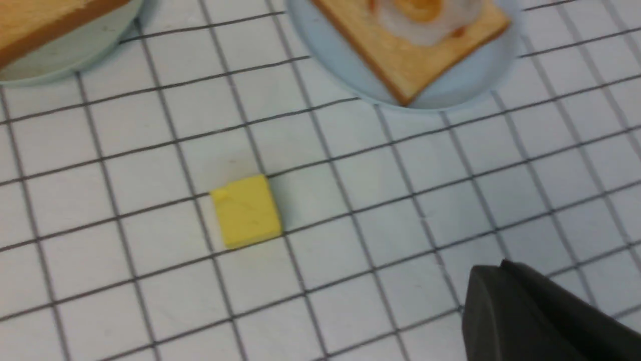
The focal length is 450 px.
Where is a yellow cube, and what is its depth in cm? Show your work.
Position in the image: (243, 199)
Edge pixels: (238, 181), (255, 242)
Size in pixels = √((255 − 238)² + (242 − 181)²) = 63 px
Real size ≈ 3.9 cm
Distance from the camera = focal length × real size / size in pixels = 450 × 3.9 / 63 = 27.9 cm
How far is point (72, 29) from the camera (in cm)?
32.0
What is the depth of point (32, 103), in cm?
30.3
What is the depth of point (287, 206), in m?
0.310
